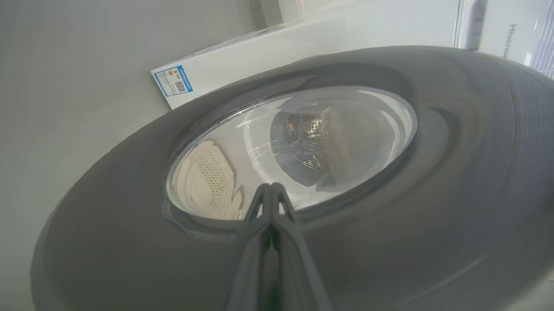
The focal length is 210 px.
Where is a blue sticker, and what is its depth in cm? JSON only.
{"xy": [172, 80], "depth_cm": 56.5}
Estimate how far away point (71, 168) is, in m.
0.42
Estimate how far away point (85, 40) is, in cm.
45.4
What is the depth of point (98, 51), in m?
0.48
